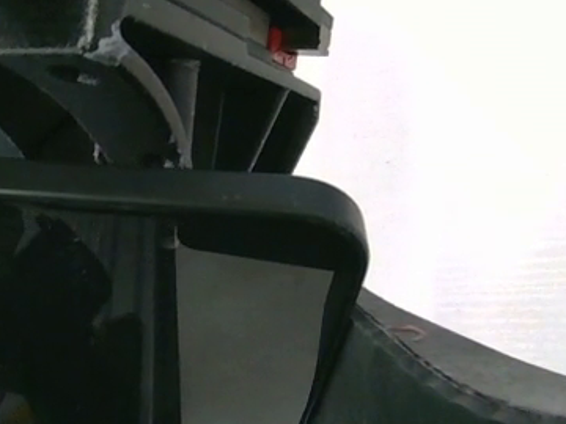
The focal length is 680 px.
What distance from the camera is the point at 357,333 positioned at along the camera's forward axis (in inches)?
4.61

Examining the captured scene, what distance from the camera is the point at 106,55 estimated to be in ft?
0.30

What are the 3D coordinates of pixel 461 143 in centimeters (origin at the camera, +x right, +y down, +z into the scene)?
(9.1, -3.7, 38.6)

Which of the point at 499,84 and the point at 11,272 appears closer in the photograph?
the point at 11,272

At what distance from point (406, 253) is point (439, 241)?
17 mm

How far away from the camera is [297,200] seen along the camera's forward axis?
0.328 ft

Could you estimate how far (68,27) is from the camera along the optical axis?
92 millimetres

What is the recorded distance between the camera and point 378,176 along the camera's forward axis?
390 mm

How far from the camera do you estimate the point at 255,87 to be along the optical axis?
149mm

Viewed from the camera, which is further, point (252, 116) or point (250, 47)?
point (252, 116)

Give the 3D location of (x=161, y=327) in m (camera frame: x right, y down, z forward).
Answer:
(-0.020, 0.019, 0.112)

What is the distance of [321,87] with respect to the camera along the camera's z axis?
16.73 inches

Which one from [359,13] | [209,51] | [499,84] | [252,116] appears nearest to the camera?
[209,51]

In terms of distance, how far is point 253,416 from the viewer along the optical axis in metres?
0.13

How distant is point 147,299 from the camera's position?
0.353 ft

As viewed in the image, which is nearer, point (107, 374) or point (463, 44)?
point (107, 374)

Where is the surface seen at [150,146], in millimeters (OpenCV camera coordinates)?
(-24, -12, 121)

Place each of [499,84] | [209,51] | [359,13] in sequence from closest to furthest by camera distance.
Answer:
[209,51]
[499,84]
[359,13]

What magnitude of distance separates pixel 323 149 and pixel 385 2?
0.11m

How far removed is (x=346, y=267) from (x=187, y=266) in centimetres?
2.4

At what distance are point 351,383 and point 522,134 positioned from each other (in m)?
0.29

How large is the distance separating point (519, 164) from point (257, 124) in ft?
0.81

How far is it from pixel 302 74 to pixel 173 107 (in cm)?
33.0
